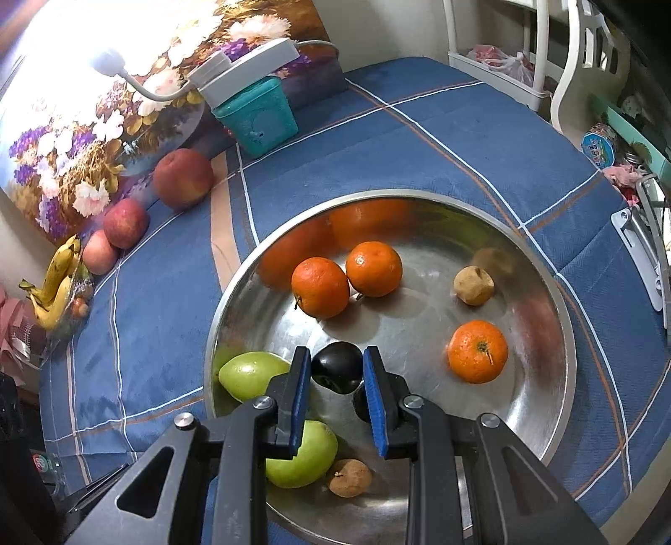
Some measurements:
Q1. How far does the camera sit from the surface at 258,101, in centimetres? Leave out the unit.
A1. 21.5

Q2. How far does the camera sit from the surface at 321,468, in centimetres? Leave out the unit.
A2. 11.8

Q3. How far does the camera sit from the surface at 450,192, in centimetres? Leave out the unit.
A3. 18.8

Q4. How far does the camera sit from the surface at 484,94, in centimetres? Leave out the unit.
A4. 23.6

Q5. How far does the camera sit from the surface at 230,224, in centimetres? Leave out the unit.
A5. 23.1

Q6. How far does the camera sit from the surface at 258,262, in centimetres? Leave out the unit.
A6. 17.5

